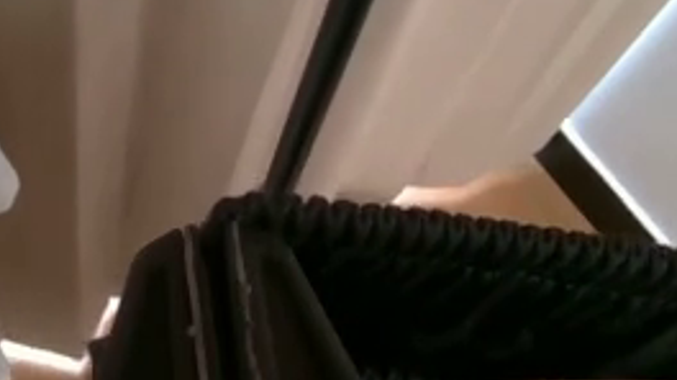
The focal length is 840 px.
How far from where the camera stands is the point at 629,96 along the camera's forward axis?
163.4cm

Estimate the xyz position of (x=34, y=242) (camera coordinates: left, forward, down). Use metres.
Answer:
(0.339, 0.899, 0.056)

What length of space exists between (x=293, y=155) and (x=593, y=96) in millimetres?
1294

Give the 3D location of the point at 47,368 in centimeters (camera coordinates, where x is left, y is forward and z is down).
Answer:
(44.2, 121.1, 27.1)

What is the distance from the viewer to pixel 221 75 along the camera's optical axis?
2.805 ft

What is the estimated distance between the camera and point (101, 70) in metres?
0.72

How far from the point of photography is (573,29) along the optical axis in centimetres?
137.3

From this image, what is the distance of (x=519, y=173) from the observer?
1.83 metres

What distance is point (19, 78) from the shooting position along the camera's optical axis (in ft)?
2.20

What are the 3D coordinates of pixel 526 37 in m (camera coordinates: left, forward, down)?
(-0.251, 1.287, -0.208)

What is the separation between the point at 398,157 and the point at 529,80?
9.44 inches

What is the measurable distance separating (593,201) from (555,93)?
295 mm

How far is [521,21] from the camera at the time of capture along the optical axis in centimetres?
123.0

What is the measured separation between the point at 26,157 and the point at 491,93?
82.0 centimetres

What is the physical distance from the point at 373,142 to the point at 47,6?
704 millimetres

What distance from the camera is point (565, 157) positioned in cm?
180.2

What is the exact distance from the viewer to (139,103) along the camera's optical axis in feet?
2.63
